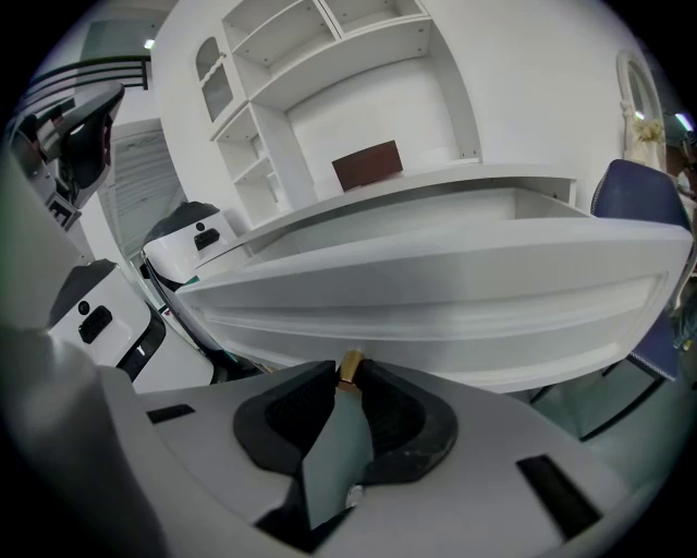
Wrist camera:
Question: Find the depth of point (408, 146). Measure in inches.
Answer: 21

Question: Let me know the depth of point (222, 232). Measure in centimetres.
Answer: 83

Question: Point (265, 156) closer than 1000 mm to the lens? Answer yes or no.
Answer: Yes

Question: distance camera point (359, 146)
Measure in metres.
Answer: 0.60

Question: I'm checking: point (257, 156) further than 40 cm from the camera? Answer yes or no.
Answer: Yes

